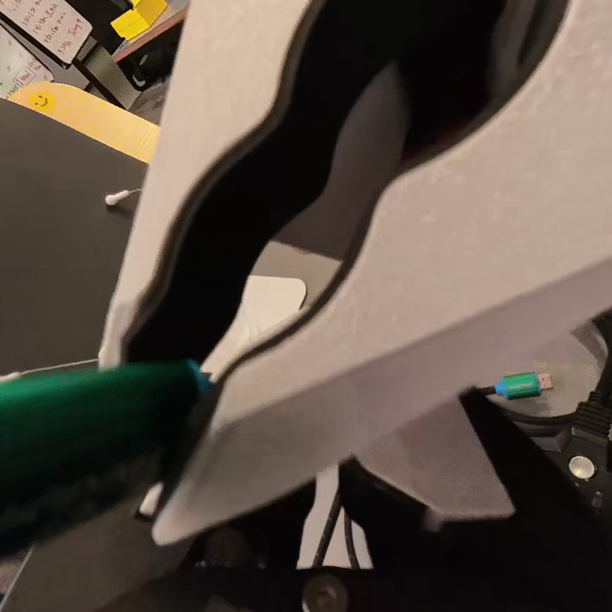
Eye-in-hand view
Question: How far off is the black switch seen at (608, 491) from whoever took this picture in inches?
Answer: 9

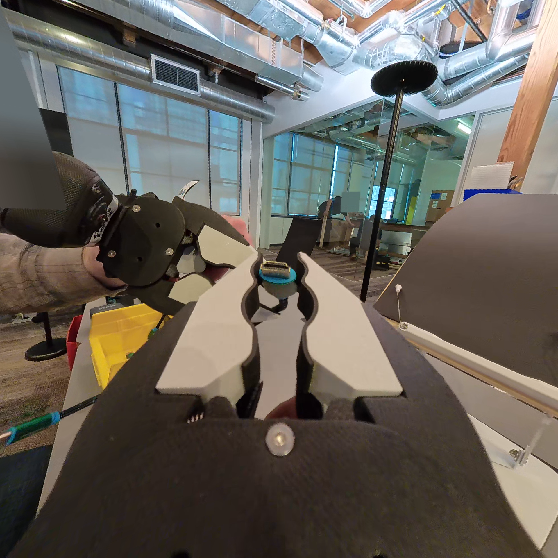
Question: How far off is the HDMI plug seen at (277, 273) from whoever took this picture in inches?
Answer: 5

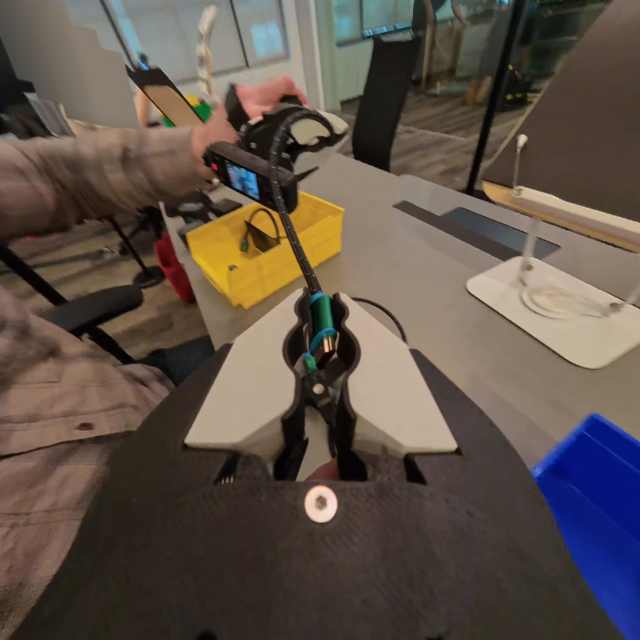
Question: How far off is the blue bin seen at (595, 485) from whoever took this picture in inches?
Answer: 10

